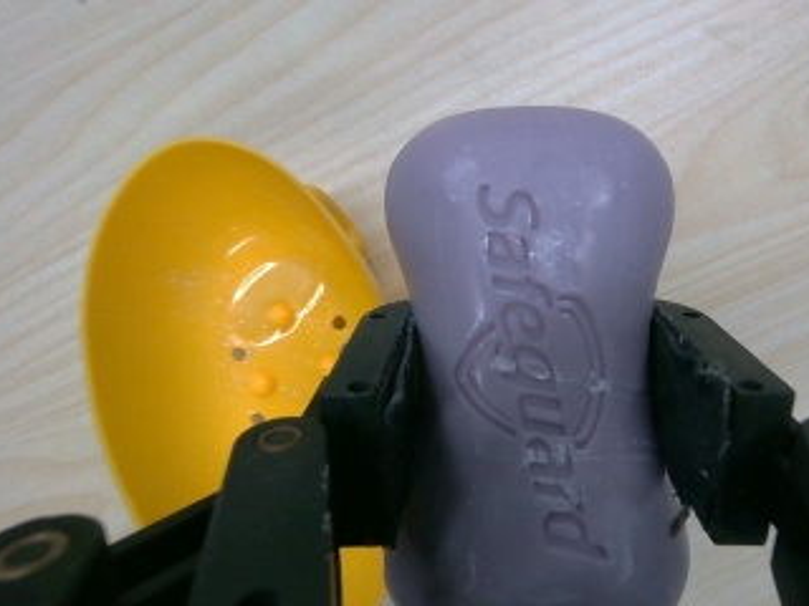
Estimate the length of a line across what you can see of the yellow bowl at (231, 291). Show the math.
Physical size ~ 8.2 cm
Edges: (107, 453), (295, 177)
Size in the image = sqrt((295 - 107)**2 + (453 - 177)**2) = 334 px
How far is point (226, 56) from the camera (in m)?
0.183
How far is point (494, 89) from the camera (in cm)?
18.4
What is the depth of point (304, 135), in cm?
18.4
